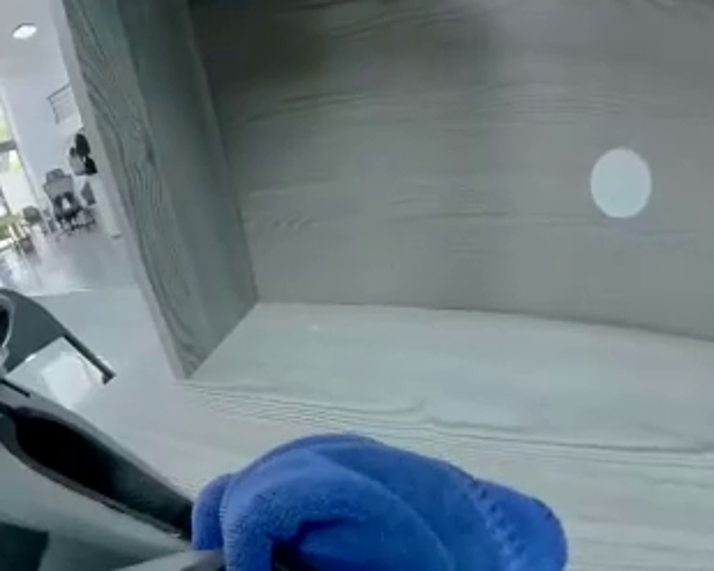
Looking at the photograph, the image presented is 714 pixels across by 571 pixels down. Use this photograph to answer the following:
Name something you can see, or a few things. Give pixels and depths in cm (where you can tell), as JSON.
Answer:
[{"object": "blue cloth", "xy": [382, 516], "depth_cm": 8.9}, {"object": "back panel", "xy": [509, 123], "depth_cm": 24.7}, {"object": "round white disc", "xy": [622, 186]}]

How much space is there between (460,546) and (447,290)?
0.23m

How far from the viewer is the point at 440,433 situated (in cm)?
17.7

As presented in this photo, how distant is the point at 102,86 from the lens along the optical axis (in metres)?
0.16

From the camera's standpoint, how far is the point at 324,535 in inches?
3.31

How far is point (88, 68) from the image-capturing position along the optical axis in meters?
0.15

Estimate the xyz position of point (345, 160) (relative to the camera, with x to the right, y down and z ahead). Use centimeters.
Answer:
(-0.6, -9.7, 27.6)

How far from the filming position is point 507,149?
25.4 centimetres

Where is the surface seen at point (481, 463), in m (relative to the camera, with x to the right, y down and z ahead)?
(0.065, 0.082, 0.158)

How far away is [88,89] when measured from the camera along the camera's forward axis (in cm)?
14.9

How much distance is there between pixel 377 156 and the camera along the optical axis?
272 mm

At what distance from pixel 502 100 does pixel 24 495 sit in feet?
1.04

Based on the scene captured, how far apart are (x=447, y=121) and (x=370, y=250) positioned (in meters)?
0.11

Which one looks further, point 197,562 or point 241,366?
point 241,366

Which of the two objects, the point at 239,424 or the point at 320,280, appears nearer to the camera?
the point at 239,424

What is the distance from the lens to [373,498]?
91mm

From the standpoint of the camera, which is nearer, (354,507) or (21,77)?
(354,507)

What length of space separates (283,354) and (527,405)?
16.6 cm
